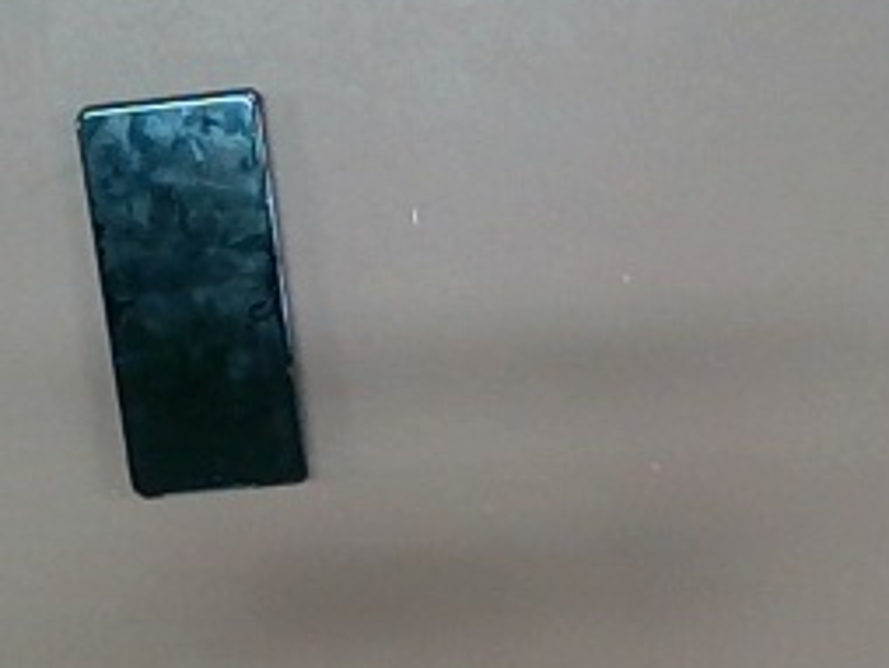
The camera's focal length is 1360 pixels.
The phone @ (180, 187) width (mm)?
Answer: Approx. 71mm
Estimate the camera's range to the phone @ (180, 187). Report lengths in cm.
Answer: Approx. 53cm
